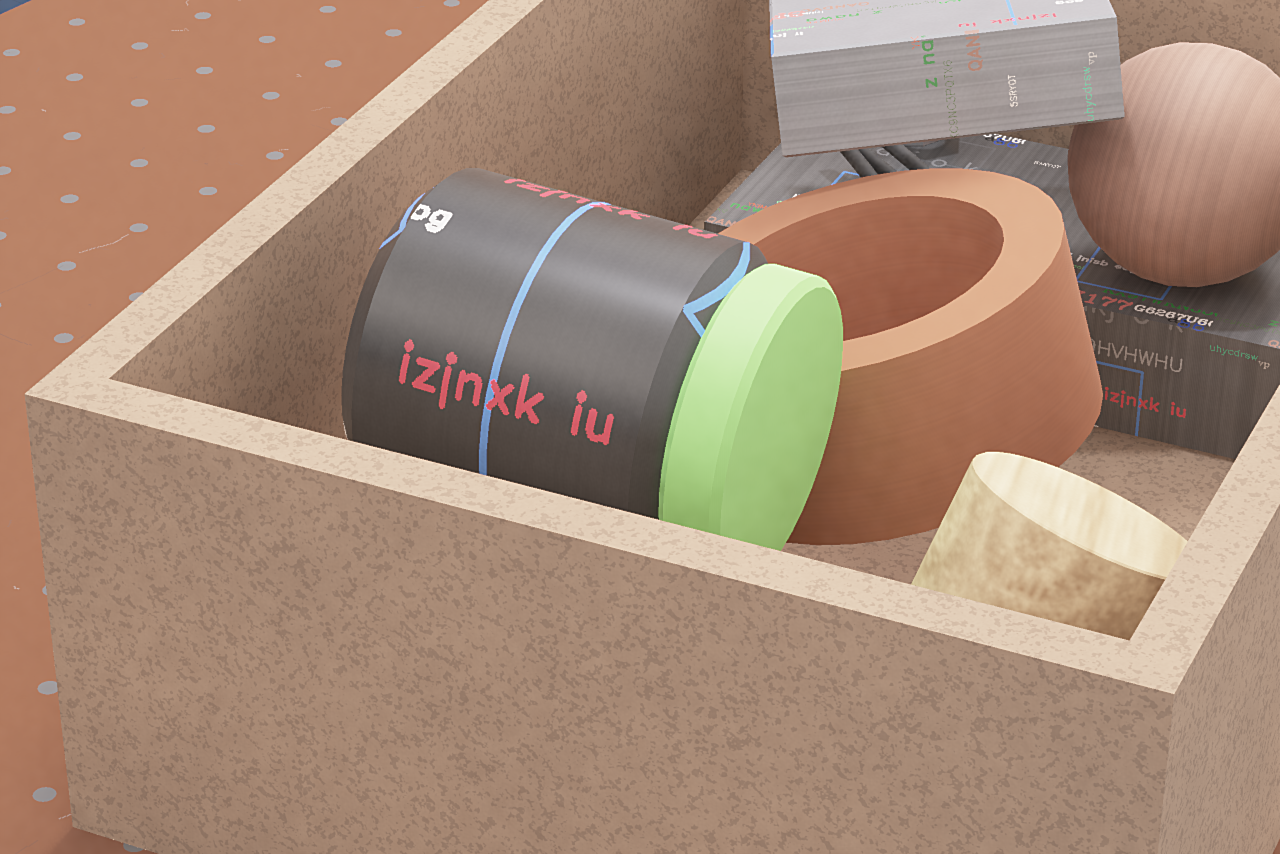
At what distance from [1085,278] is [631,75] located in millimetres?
144

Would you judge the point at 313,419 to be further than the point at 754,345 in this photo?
Yes

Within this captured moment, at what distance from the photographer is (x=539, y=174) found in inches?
37.01

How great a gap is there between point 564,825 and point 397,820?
4.3 cm

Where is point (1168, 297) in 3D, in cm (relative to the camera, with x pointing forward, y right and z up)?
(93.9, 14.5, 3.6)

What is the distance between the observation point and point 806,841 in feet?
2.333

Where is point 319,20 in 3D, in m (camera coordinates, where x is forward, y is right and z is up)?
(1.184, -0.111, 0.141)

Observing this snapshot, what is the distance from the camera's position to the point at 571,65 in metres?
0.943

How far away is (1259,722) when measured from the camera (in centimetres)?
74.5

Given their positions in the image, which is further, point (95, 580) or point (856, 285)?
point (856, 285)

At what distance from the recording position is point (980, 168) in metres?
1.005

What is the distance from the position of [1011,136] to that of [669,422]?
319mm

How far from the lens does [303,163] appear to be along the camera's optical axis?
836 millimetres

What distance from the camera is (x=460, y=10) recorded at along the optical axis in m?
1.191

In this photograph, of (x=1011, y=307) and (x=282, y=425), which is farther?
(x=1011, y=307)

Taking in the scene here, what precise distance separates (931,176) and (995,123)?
0.071 ft

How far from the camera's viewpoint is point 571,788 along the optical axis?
2.404 ft
